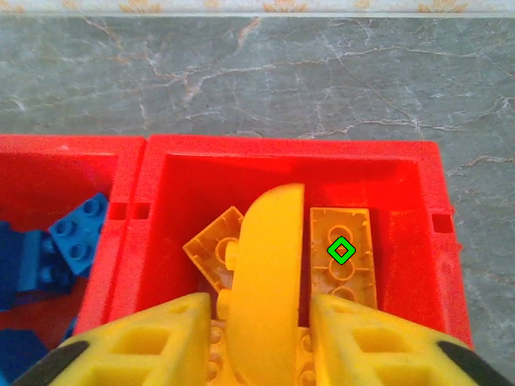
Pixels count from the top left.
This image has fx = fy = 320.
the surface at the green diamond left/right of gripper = right
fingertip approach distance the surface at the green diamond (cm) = 5.9
